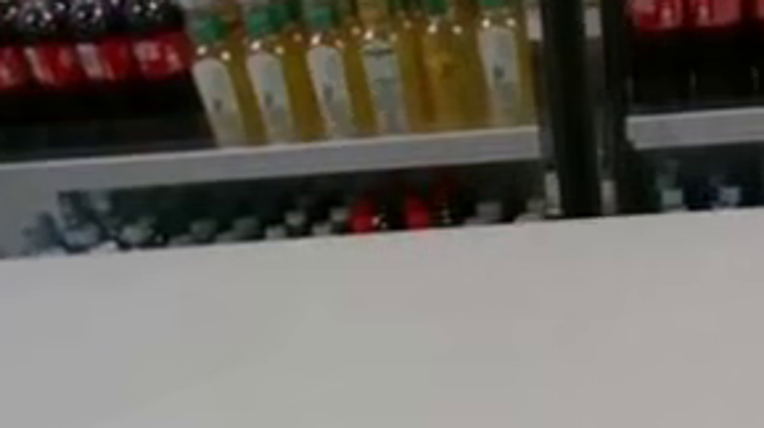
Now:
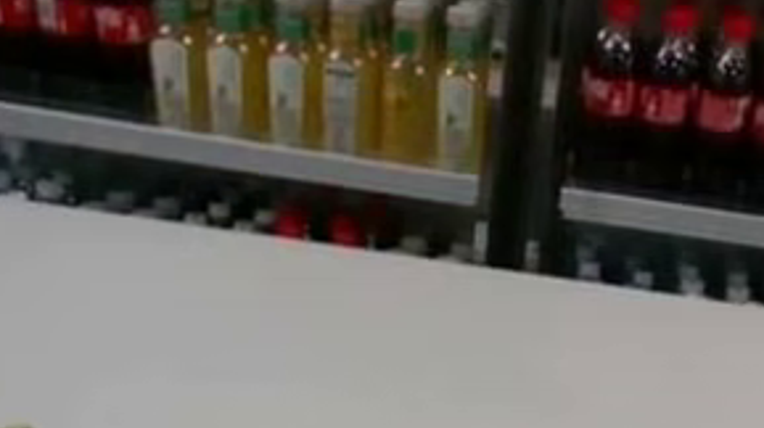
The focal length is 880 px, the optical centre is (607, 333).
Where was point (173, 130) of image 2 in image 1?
[233, 149]
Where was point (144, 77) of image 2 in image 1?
[194, 103]
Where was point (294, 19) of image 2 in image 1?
[321, 8]
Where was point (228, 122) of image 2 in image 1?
[282, 129]
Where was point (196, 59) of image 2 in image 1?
[238, 72]
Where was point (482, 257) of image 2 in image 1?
[557, 209]
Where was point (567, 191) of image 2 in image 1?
[632, 120]
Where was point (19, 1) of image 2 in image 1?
[63, 56]
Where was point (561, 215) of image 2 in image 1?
[632, 147]
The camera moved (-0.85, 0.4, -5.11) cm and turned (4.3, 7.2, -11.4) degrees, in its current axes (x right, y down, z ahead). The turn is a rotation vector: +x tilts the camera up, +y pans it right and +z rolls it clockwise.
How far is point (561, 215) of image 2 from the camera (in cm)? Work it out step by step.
Match in image 1: (632, 147)
Lens distortion: small
With the camera's turn undone = (632, 147) rotated by (-4.3, -7.2, 11.4) degrees = (552, 212)
Shift in x = 552 - 561 = -9 px, too small to triangulate
Depth by eye ≈ 110.8 cm
